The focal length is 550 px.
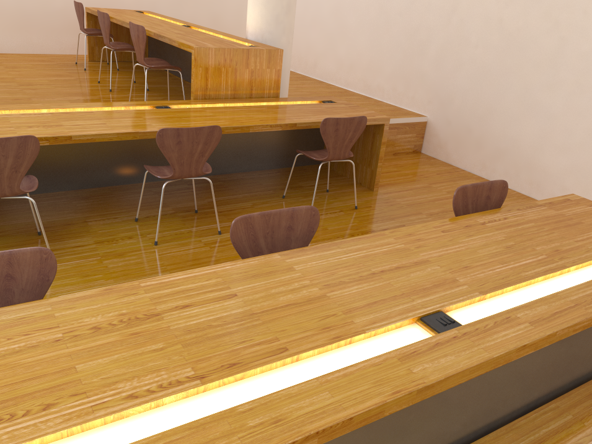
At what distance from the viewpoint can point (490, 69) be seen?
4.85 m

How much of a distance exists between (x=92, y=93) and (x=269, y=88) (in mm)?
1733

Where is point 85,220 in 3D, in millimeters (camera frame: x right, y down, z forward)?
(-1309, -8, 3411)

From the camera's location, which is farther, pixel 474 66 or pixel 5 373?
pixel 474 66

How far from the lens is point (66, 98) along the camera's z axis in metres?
4.72

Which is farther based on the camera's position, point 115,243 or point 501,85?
point 501,85

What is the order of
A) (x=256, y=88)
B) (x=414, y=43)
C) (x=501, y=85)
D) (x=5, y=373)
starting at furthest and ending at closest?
(x=414, y=43) → (x=501, y=85) → (x=256, y=88) → (x=5, y=373)

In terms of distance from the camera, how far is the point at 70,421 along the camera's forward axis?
114cm

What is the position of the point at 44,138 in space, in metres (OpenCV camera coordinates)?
(-1.34, -0.44, 2.92)

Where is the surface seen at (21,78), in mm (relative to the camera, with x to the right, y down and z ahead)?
(-2658, -1392, 5304)

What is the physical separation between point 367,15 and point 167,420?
5681mm

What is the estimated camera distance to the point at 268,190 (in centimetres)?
422

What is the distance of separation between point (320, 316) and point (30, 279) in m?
0.87

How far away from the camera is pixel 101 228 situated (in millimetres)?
3332

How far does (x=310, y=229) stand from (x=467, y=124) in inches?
138

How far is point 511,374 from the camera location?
5.33 ft

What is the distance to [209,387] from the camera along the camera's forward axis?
4.24 feet

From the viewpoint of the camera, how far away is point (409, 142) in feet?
18.1

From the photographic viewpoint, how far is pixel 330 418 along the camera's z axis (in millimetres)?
1224

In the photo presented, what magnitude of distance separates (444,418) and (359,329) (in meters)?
0.33

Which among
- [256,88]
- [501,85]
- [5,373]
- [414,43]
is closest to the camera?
[5,373]

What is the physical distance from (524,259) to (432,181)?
2.79 m

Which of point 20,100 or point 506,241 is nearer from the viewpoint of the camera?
point 506,241
